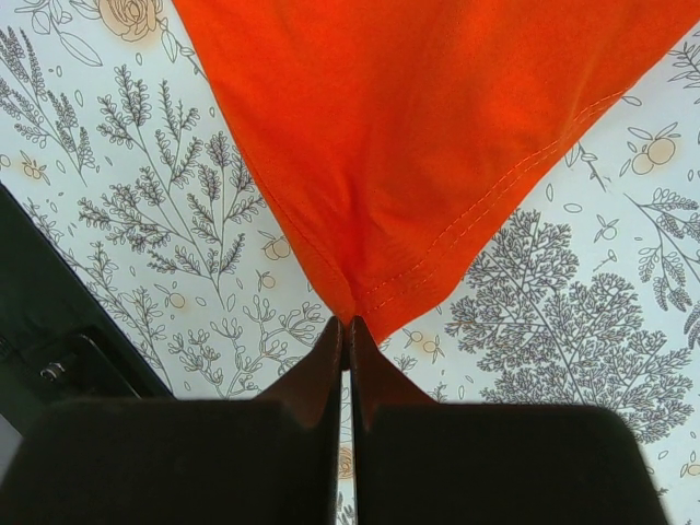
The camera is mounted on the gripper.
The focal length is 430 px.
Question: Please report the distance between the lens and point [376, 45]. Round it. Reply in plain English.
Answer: The camera is 16 cm from point [376, 45].

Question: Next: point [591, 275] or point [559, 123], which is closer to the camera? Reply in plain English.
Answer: Going with point [559, 123].

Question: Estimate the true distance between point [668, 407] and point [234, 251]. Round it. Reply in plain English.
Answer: Roughly 23 cm.

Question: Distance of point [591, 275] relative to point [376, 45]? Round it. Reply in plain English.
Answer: I'd say 14 cm.

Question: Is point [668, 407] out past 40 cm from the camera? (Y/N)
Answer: N

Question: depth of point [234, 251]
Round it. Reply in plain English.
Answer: Around 21 cm.

